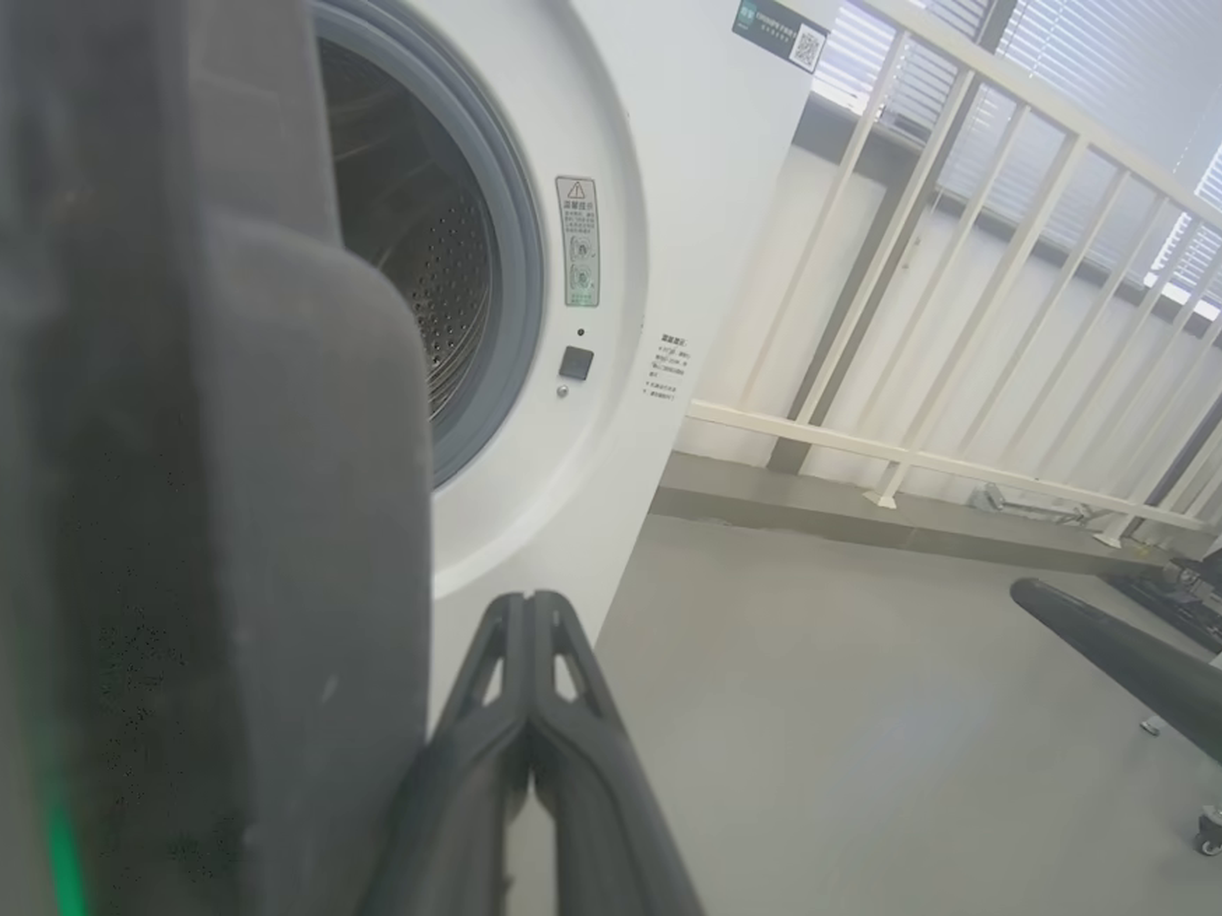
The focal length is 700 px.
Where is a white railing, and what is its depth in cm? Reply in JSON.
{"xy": [1102, 466], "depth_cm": 181.5}
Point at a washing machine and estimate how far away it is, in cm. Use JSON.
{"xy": [562, 130], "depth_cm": 41.2}
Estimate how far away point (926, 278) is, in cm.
142.5
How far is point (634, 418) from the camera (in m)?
0.51
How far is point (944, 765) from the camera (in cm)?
93.6
